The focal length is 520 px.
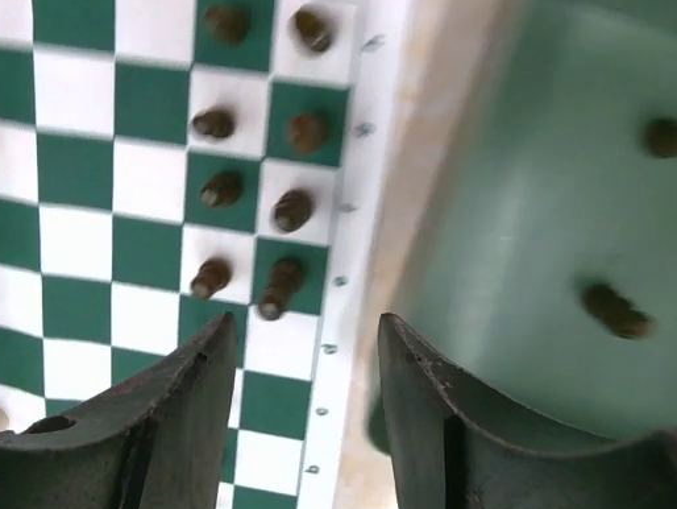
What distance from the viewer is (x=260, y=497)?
0.29 metres

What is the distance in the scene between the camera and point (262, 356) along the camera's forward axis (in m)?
0.27

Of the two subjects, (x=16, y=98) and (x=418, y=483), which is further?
(x=16, y=98)

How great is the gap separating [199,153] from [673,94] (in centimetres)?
21.2

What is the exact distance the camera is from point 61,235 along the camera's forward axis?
0.26 metres

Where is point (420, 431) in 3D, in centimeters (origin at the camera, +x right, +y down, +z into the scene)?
(1.5, 3.2, 9.4)

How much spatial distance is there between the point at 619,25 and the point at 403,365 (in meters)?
0.19

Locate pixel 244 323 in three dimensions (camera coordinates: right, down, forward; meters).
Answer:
(-0.049, 0.036, 0.265)

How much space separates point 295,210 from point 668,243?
17.2 cm

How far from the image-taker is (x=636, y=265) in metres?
0.24

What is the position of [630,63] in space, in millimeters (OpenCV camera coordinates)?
(124, -81, 222)

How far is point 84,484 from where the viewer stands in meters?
0.05

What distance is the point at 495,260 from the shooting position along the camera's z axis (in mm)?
248

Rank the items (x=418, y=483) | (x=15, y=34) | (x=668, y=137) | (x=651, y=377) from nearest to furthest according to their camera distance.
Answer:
(x=418, y=483) → (x=668, y=137) → (x=15, y=34) → (x=651, y=377)

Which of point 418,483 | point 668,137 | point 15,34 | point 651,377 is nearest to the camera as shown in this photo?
point 418,483

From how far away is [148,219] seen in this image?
254 mm

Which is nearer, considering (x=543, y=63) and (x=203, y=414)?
(x=203, y=414)

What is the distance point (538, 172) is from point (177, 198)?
17.0cm

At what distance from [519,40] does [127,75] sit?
0.18m

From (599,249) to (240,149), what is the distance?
17.5cm

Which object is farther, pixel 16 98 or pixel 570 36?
pixel 16 98

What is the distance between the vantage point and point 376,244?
25.0cm

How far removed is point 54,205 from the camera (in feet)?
0.84
